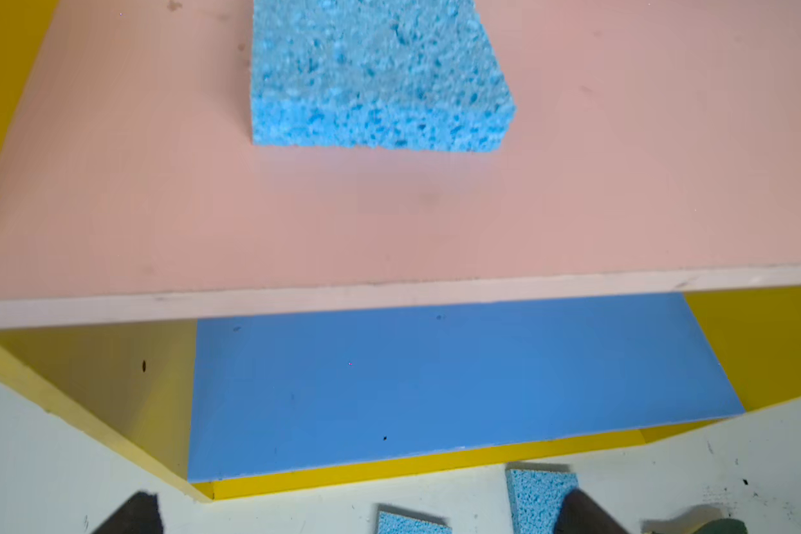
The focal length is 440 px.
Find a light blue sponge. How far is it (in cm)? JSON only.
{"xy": [376, 68], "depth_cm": 12.7}
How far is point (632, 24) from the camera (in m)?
0.193
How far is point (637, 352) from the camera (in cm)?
41.6
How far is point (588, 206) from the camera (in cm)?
13.2
